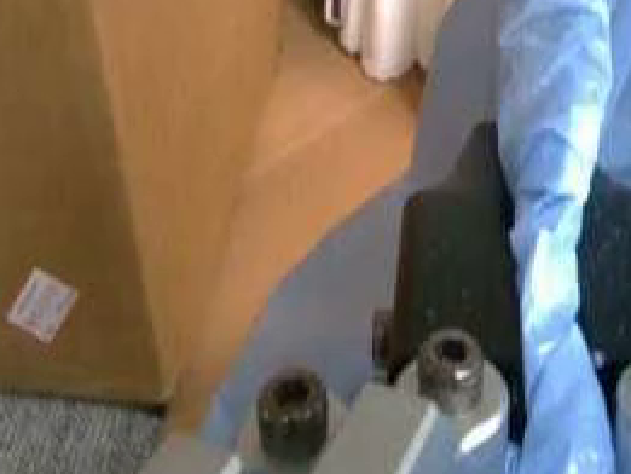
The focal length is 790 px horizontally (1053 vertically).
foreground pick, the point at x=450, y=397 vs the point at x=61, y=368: the point at x=450, y=397
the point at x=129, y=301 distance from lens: 20 inches
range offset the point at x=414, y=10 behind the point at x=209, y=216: 5 inches
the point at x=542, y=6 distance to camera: 4 inches
